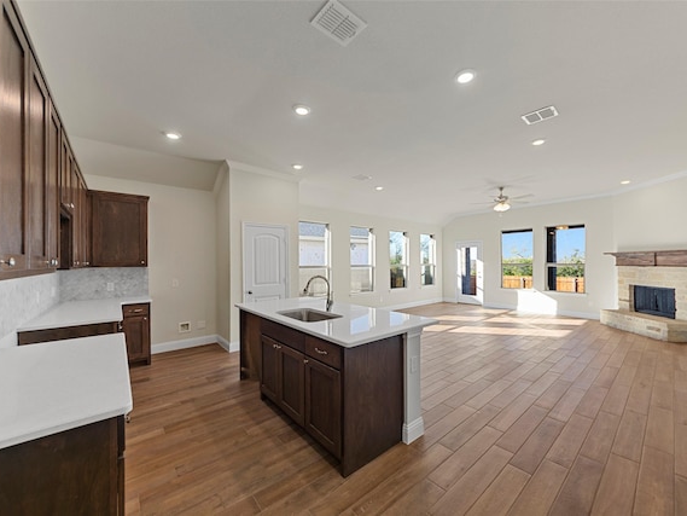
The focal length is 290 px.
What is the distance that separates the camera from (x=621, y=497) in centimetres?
171

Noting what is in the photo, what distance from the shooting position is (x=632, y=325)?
209 inches

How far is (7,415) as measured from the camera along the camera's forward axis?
1.01m

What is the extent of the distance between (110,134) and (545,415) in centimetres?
540

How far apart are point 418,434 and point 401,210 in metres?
6.23

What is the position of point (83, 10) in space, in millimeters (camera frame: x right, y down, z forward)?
(-1532, -1465, 1756)

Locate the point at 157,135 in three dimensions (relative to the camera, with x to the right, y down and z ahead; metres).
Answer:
(-2.18, -1.44, 3.48)

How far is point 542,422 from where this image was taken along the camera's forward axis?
8.10 ft

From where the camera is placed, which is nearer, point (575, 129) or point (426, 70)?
point (426, 70)

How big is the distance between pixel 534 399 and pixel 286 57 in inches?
148

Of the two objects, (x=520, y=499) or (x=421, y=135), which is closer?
(x=520, y=499)

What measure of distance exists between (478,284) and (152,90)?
8.62 meters

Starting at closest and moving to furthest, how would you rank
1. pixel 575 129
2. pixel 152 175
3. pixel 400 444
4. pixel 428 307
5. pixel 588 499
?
pixel 588 499, pixel 400 444, pixel 575 129, pixel 152 175, pixel 428 307

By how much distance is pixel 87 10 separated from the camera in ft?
5.76

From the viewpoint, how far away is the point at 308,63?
219cm

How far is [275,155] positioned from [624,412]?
4.73 metres

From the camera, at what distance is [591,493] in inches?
68.3

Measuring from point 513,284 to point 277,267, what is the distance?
650cm

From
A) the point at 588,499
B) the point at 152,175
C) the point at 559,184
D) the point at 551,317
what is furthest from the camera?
the point at 551,317

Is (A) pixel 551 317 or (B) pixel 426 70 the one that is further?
(A) pixel 551 317

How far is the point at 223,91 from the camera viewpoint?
2.57 metres

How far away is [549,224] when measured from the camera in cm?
711

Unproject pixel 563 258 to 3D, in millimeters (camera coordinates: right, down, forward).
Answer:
(5394, -4, 7036)
